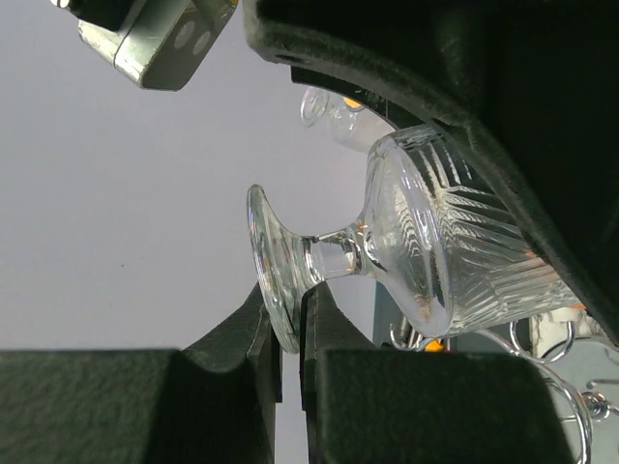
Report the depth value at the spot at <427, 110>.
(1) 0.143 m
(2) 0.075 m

2

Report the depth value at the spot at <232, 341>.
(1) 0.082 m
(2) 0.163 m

1

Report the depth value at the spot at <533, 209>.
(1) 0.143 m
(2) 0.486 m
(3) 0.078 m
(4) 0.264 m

3

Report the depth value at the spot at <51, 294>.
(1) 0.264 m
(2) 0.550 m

2

